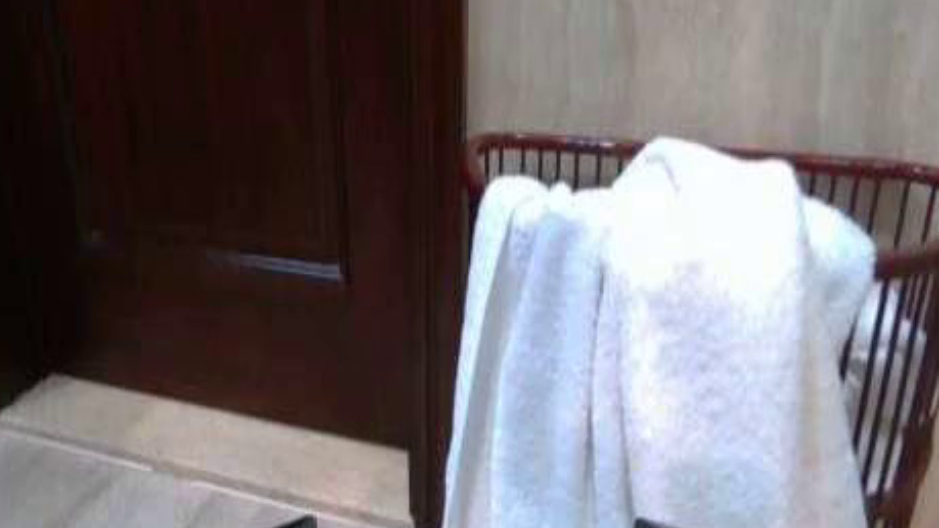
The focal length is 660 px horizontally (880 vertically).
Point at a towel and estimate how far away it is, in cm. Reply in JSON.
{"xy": [655, 322], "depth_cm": 35.2}
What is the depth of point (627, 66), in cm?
58.0
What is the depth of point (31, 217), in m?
0.98
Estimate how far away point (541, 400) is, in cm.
41.9
